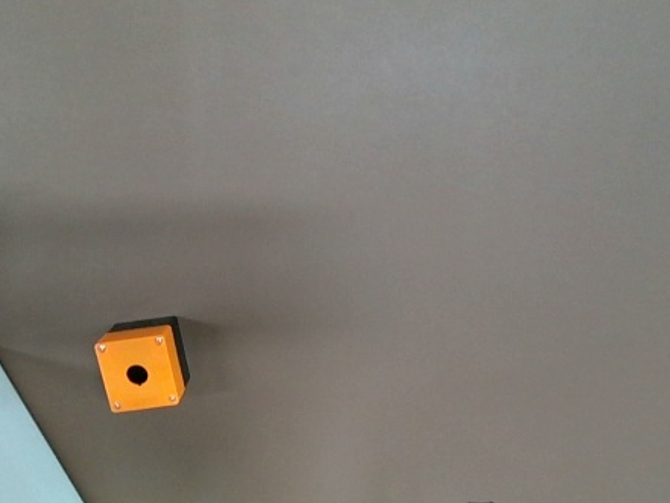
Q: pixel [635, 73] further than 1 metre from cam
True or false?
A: false
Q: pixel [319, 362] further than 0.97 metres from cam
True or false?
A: false
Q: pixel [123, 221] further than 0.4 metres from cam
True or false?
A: true
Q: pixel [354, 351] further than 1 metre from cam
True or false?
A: false
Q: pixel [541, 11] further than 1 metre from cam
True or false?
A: false
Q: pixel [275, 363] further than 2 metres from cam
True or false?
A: false
